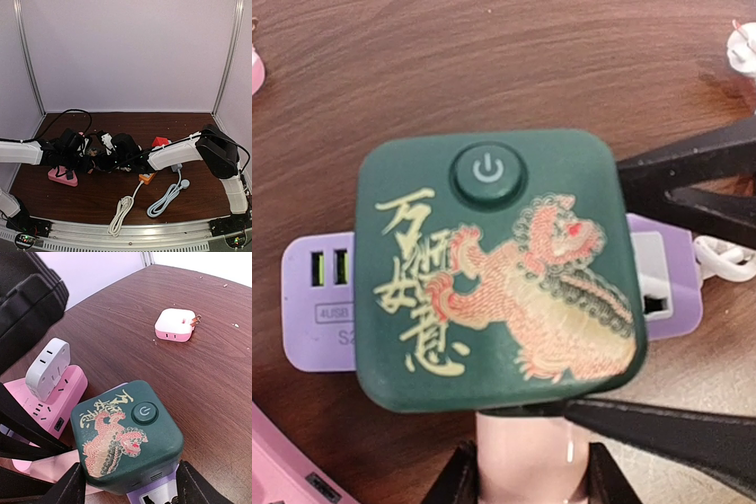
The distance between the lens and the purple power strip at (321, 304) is 12.5cm.
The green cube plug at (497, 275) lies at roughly 6.7cm from the camera.
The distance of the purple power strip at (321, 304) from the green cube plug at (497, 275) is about 8.9cm.
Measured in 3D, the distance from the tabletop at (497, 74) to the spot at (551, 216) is 14.1cm.
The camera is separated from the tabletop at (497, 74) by 18.1cm.
